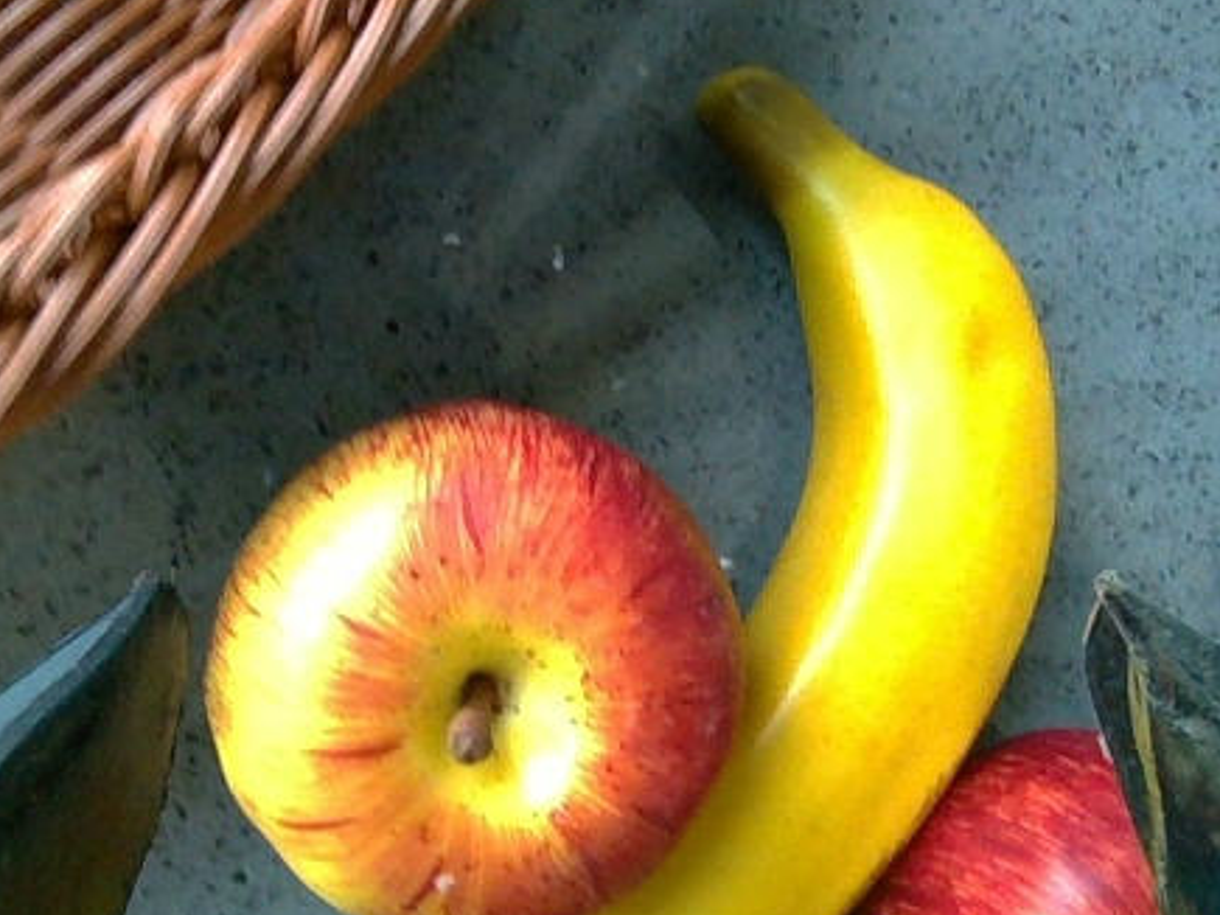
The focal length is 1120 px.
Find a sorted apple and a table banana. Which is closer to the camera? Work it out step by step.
Sorted apple: pixel (478, 660), depth ~ 14.2 cm
Table banana: pixel (887, 621), depth ~ 17.7 cm
Comparison: 14.2 < 17.7
Closer to the camera: sorted apple
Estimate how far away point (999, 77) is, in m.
0.237
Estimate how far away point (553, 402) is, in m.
0.209
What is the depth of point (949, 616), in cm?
17.8
